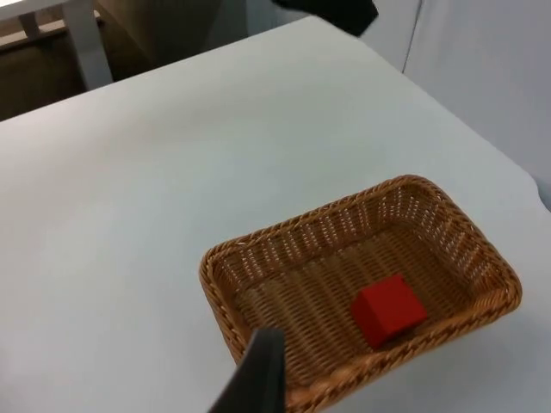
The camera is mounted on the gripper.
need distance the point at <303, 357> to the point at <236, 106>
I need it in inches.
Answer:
around 16 inches
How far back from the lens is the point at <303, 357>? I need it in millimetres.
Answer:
around 531 millimetres
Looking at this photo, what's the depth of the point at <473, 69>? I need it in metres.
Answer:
around 0.72 metres
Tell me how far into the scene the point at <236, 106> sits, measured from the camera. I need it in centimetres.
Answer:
around 79 centimetres
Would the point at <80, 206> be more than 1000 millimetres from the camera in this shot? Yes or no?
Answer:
no
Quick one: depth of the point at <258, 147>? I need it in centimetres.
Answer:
around 73 centimetres
